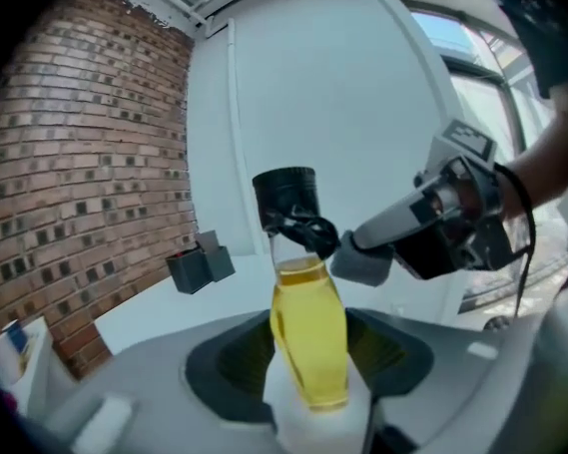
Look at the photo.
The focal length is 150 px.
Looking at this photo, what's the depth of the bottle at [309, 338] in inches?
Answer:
3.0
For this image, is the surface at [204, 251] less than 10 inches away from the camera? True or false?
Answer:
False.
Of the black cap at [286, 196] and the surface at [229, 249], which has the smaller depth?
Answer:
black cap at [286, 196]
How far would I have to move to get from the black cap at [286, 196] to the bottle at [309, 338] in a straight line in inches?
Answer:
3.4
